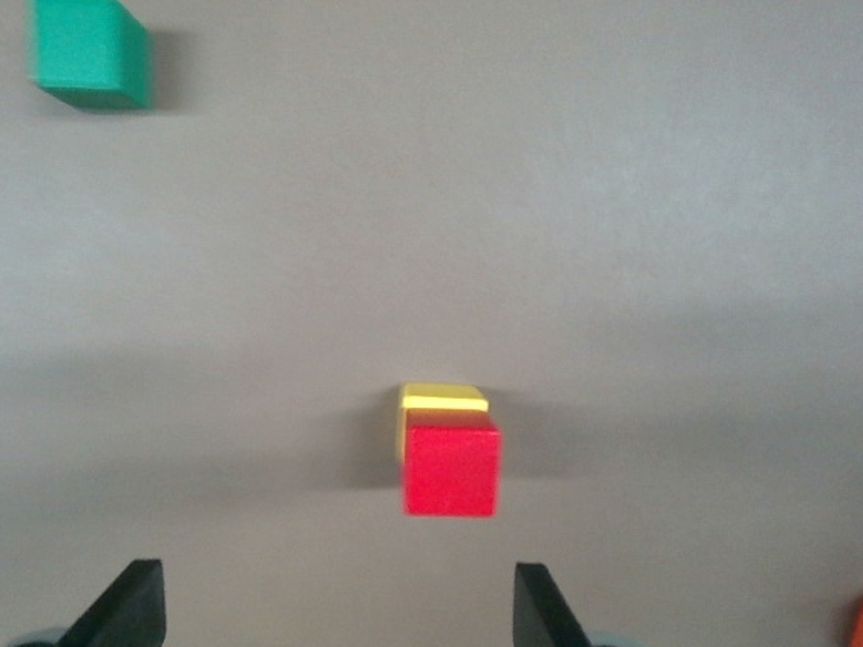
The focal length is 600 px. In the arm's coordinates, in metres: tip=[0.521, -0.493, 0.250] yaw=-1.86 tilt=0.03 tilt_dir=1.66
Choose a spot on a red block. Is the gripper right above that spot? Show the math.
Red block: at (452, 445)
Spot straight below the gripper: (374, 426)
Offset right in the picture ~ 0.046 m
Offset up in the picture ~ 0.008 m, after correcting for the viewing angle (in raw pixels, the point is below the landing spot)
Picture right, in the arm's axes = (cos(yaw), sin(yaw)) = (cos(-1.86), sin(-1.86)) = (-0.285, -0.958)
Picture up, in the arm's axes = (-sin(yaw), cos(yaw)) = (0.958, -0.285)
Move = offset right * picture right + offset up * picture up = 0.046 * (-0.285, -0.958) + 0.008 * (0.958, -0.285) = (-0.005, -0.046) m
Target = tip + move = (0.521, -0.493) + (-0.005, -0.046) = (0.516, -0.539) m
Length of the move = sqrt((-0.005)**2 + (-0.046)**2) = 0.046 m
Lined up (within 0.02 m)? 0.046 >= 0.02, so no
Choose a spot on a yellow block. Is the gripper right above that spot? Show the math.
Yellow block: at (459, 397)
Spot straight below the gripper: (374, 426)
Offset right in the picture ~ 0.055 m
Offset up in the picture ~ 0.026 m
Picture right, in the arm's axes = (cos(yaw), sin(yaw)) = (cos(-1.86), sin(-1.86)) = (-0.285, -0.958)
Picture up, in the arm's axes = (-sin(yaw), cos(yaw)) = (0.958, -0.285)
Move = offset right * picture right + offset up * picture up = 0.055 * (-0.285, -0.958) + 0.026 * (0.958, -0.285) = (0.009, -0.060) m
Target = tip + move = (0.521, -0.493) + (0.009, -0.060) = (0.530, -0.553) m
Length of the move = sqrt(0.009**2 + (-0.060)**2) = 0.061 m
Lined up (within 0.02 m)? 0.061 >= 0.02, so no
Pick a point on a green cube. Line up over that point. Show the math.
Green cube: at (91, 49)
Spot straight below the gripper: (374, 426)
Offset right in the picture ~ -0.153 m
Offset up in the picture ~ 0.232 m
Picture right, in the arm's axes = (cos(yaw), sin(yaw)) = (cos(-1.86), sin(-1.86)) = (-0.285, -0.958)
Picture up, in the arm's axes = (-sin(yaw), cos(yaw)) = (0.958, -0.285)
Move = offset right * picture right + offset up * picture up = -0.153 * (-0.285, -0.958) + 0.232 * (0.958, -0.285) = (0.266, 0.080) m
Target = tip + move = (0.521, -0.493) + (0.266, 0.080) = (0.787, -0.413) m
Length of the move = sqrt(0.266**2 + 0.080**2) = 0.278 m
Already lined up (within 0.02 m)? 0.278 >= 0.02, so no
